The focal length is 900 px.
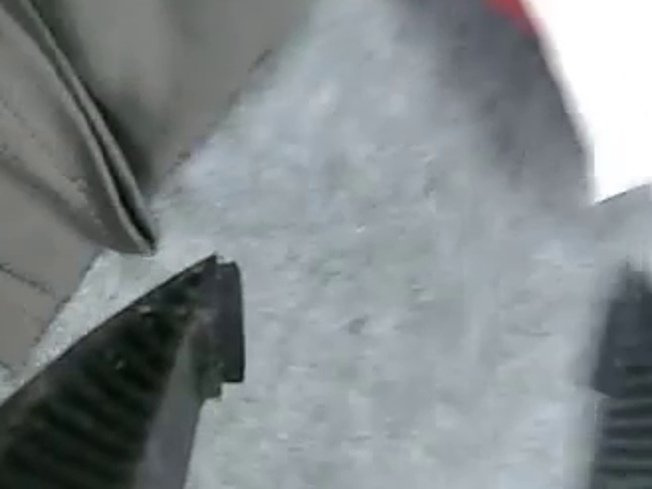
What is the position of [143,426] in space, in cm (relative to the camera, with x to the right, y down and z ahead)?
(-2.0, 2.0, 9.9)

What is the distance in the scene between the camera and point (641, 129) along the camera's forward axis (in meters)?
0.212

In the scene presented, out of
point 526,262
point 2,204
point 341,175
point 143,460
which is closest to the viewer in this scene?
point 143,460

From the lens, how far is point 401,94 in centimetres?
22.2

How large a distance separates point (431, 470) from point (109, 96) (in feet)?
0.477

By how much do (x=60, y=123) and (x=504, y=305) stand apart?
0.137 meters

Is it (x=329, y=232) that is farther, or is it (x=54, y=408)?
(x=329, y=232)

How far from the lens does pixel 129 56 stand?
0.188m

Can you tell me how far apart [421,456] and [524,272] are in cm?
6.0

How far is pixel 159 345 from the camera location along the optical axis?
0.112 meters

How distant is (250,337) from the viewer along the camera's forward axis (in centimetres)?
22.6

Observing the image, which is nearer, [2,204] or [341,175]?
[2,204]

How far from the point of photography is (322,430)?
24.6 centimetres

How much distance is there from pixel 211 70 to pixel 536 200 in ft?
0.344

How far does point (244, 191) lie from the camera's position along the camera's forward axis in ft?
0.695

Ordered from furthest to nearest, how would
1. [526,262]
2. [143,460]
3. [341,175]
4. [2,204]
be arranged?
[526,262], [341,175], [2,204], [143,460]

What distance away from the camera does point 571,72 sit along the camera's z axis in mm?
198

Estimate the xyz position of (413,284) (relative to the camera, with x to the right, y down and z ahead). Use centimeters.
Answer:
(2.3, 1.0, 24.3)

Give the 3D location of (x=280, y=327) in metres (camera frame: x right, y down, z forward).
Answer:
(-0.012, 0.021, 0.229)

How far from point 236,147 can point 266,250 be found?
28 mm

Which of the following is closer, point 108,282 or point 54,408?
point 54,408

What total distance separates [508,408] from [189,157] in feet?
0.427

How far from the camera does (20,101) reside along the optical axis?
0.181m
